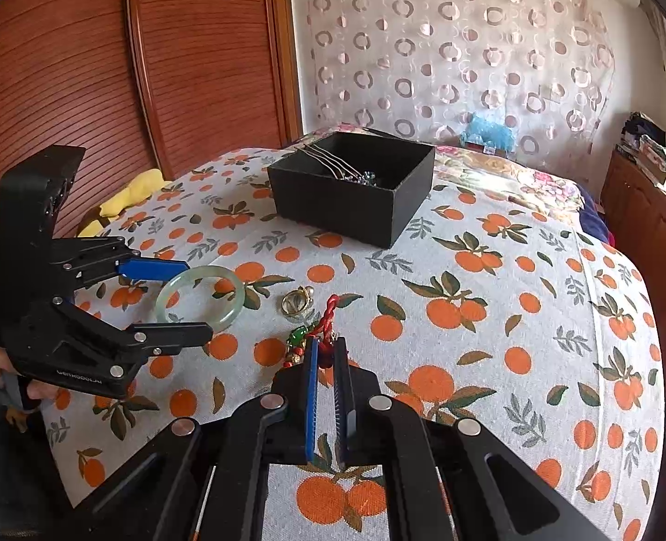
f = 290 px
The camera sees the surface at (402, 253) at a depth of 9.3 in.
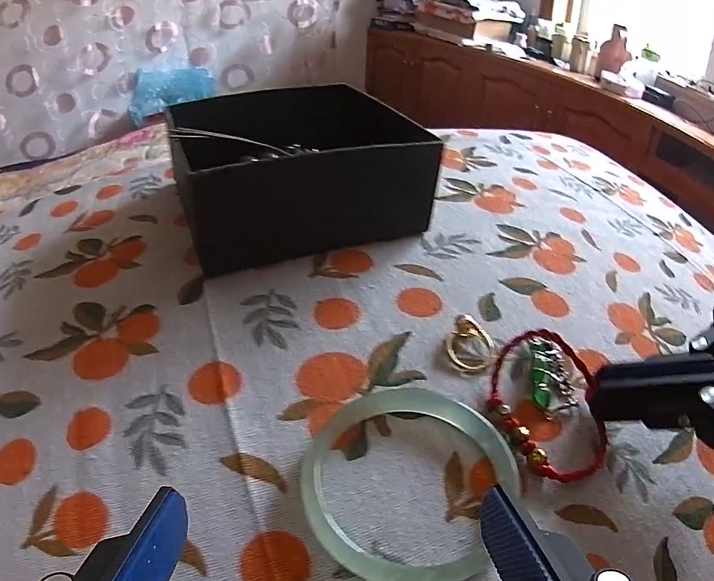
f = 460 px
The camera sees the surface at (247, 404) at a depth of 6.3 in.
